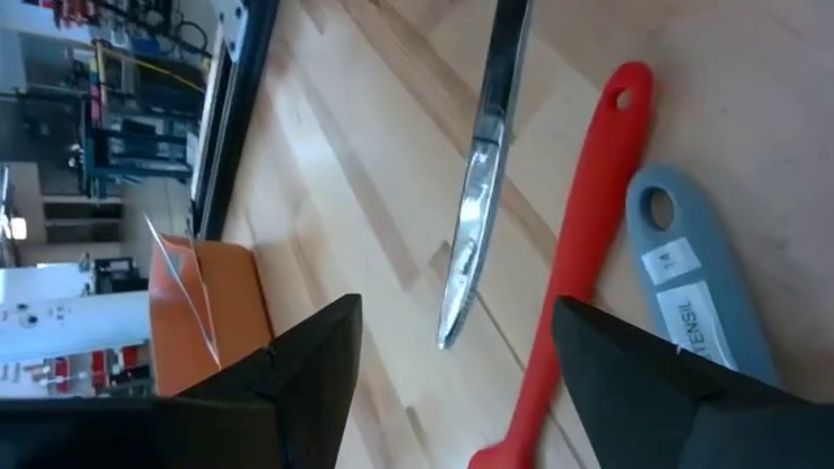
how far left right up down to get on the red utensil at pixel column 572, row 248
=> 1.5 inches to the right and 0.2 inches up should do it.
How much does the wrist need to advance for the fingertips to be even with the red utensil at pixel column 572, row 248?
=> 1.2 inches from the fingertips.
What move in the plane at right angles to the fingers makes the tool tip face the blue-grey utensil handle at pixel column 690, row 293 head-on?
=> Just 2.2 inches to the right and 0.3 inches up.
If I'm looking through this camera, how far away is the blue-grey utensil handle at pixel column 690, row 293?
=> 4.0 inches from the camera.
